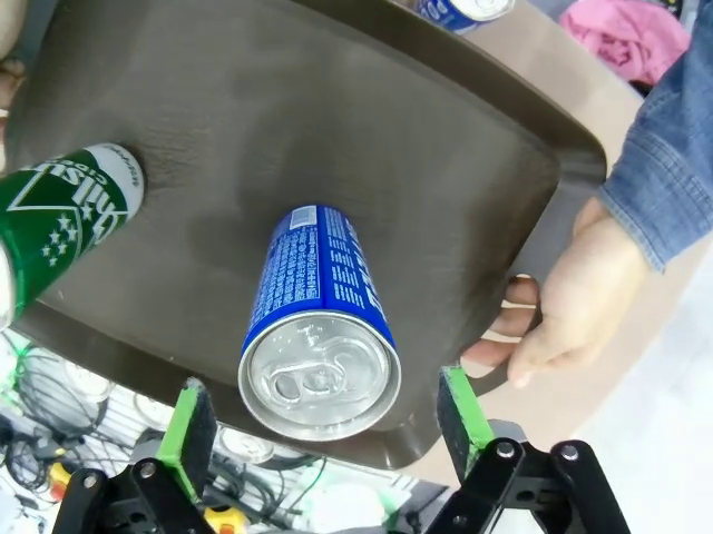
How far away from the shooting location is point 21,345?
0.57 meters

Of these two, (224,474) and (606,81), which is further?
(224,474)

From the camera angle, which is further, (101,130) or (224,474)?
(224,474)

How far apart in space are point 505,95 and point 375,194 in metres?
0.10

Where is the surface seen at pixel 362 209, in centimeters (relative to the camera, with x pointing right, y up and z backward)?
(0.3, 4.0, -24.0)

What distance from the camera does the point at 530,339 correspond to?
0.23m

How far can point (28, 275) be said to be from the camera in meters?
0.11

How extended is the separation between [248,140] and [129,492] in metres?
0.19

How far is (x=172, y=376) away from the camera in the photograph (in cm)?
26.5

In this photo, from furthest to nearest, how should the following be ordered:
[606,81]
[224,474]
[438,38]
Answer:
[224,474] > [606,81] > [438,38]

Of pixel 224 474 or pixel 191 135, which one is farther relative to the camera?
pixel 224 474

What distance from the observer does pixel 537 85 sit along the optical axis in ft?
1.16

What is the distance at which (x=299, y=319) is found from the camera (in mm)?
135

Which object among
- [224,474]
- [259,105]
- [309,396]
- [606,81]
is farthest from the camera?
[224,474]

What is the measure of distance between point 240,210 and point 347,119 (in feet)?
0.27

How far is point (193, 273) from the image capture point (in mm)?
245

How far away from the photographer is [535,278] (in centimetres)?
25.7

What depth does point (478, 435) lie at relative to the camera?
98mm

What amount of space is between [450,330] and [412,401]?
0.225 feet

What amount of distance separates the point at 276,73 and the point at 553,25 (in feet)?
1.03

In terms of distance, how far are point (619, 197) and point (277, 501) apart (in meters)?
0.85

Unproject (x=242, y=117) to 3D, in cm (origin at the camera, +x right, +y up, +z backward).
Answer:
(-6.5, 9.0, -21.0)

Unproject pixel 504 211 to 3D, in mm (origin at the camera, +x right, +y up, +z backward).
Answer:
(96, 42, -250)
